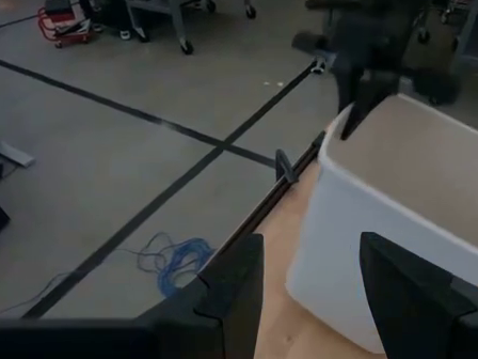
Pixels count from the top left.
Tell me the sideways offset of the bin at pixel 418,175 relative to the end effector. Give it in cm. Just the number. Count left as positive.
-15.5
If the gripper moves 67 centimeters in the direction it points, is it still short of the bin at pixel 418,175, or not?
no
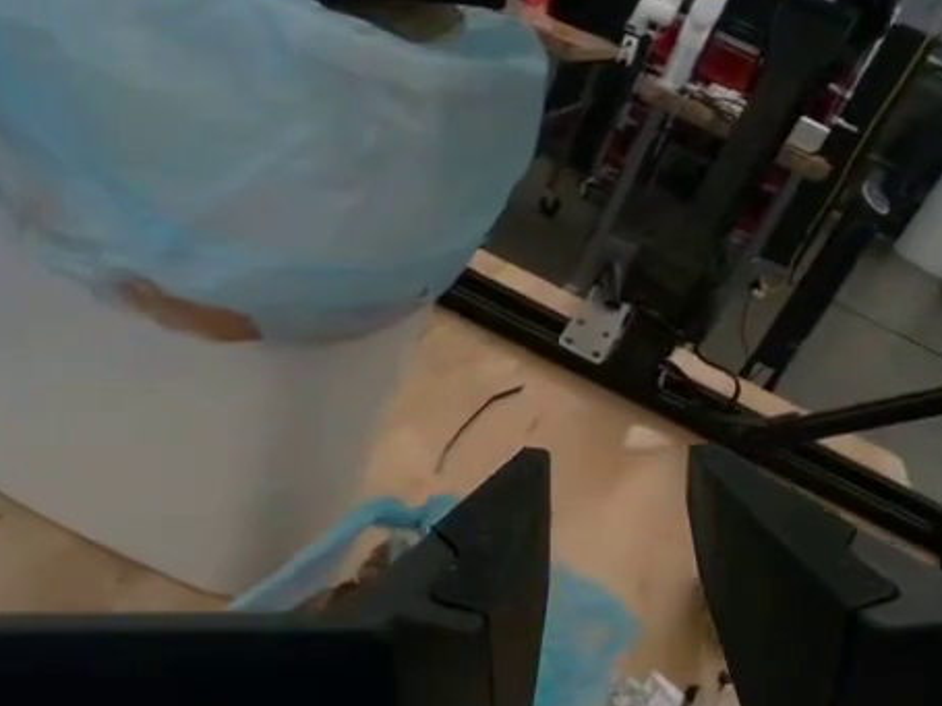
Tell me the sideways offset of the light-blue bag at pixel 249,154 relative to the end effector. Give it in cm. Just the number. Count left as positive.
11.1
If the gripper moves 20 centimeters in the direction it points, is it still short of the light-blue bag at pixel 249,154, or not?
no
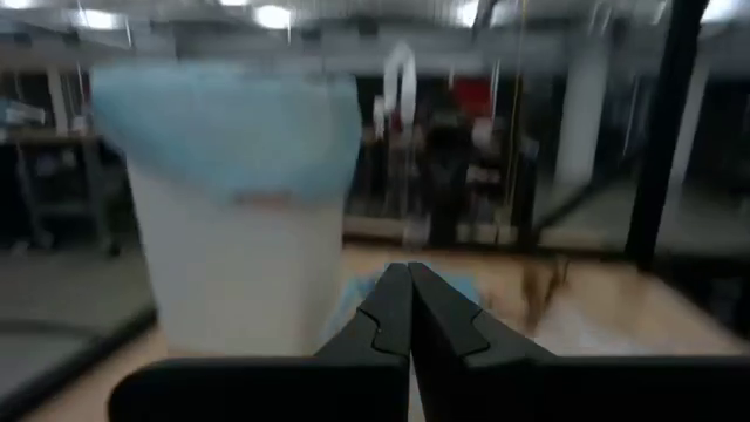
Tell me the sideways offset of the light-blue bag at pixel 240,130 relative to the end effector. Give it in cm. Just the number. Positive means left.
12.8
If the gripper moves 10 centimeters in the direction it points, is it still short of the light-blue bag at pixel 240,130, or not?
yes
